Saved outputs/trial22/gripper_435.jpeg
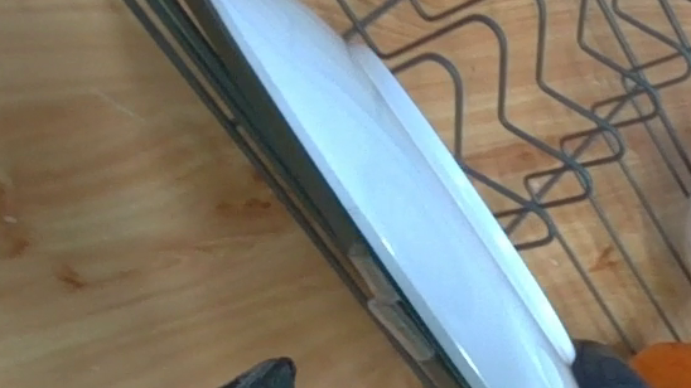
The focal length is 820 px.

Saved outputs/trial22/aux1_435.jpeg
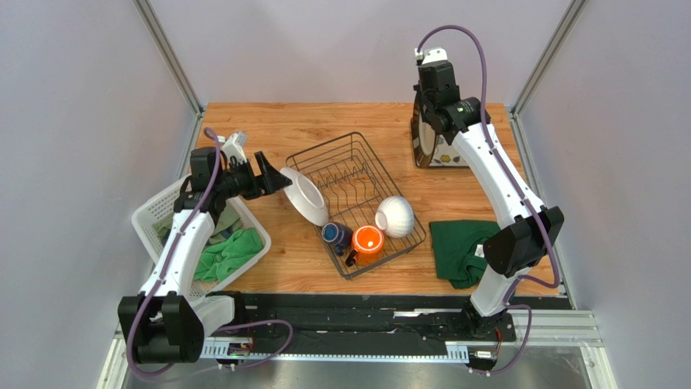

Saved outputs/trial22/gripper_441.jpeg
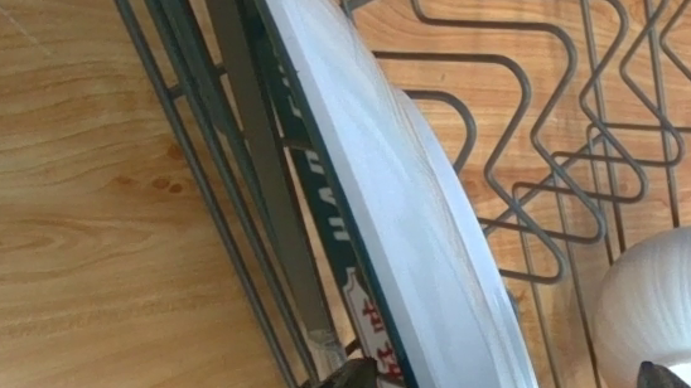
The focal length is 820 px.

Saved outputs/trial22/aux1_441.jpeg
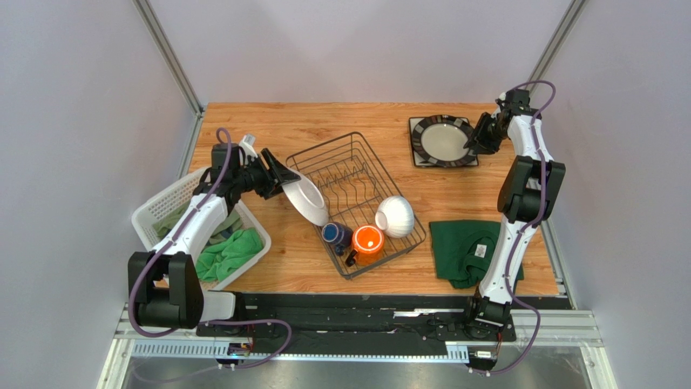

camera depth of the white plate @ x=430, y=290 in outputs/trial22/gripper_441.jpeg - 11cm
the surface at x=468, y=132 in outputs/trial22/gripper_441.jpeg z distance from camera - 36cm
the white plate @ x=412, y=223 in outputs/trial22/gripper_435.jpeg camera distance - 16cm
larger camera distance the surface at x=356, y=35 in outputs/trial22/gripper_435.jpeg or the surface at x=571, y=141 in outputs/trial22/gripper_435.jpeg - The surface at x=571, y=141 in outputs/trial22/gripper_435.jpeg
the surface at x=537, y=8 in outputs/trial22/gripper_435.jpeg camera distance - 42cm
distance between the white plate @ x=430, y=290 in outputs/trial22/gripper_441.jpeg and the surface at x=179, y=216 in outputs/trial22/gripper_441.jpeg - 18cm
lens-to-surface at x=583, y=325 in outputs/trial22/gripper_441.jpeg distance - 44cm
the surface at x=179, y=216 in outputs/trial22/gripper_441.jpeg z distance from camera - 28cm
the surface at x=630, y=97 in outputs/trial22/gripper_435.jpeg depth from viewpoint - 44cm
